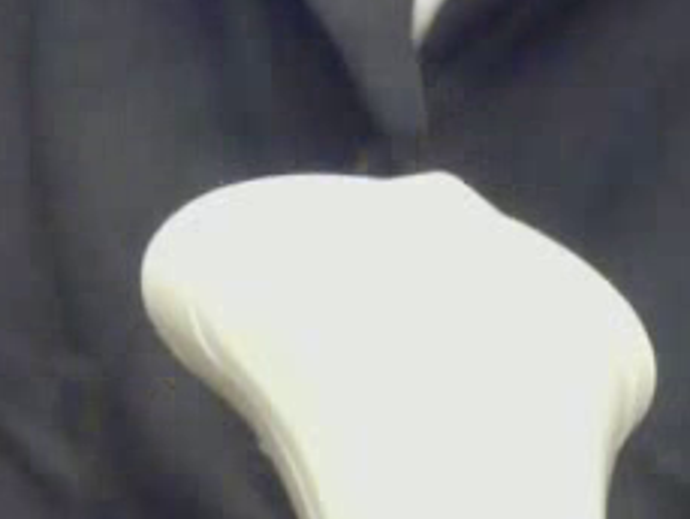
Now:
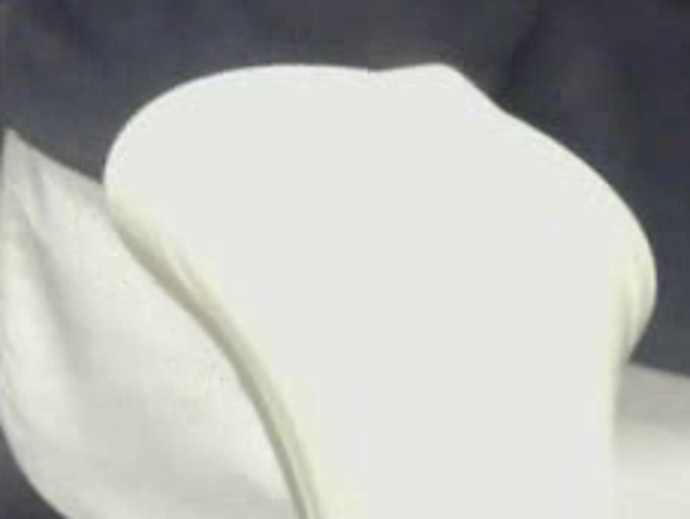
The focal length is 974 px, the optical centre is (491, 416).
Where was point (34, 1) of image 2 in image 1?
out of view
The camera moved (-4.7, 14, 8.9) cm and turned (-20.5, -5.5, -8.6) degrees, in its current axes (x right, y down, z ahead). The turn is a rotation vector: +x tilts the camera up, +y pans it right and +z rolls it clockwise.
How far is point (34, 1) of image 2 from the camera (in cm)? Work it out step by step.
Match in image 1: out of view, so can't triangulate
Depth by eye ≈ 26.9 cm
